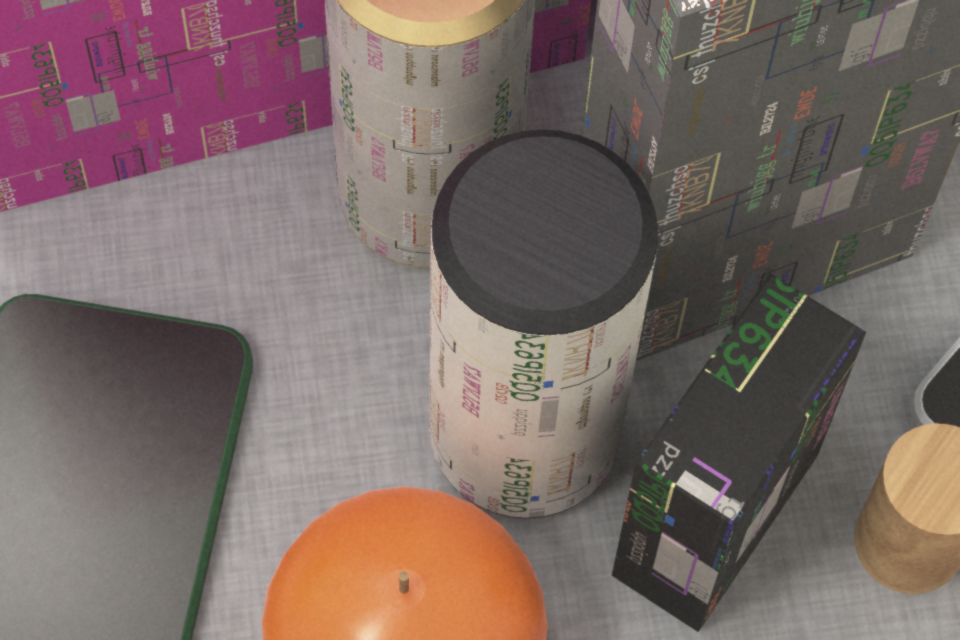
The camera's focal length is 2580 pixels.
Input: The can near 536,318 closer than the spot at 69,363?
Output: yes
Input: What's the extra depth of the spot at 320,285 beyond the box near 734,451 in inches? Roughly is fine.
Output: 4 inches
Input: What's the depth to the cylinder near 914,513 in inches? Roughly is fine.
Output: 26 inches
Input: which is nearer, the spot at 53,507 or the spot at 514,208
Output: the spot at 514,208
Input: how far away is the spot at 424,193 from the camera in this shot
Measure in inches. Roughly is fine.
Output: 27 inches
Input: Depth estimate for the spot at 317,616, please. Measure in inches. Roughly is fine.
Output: 25 inches
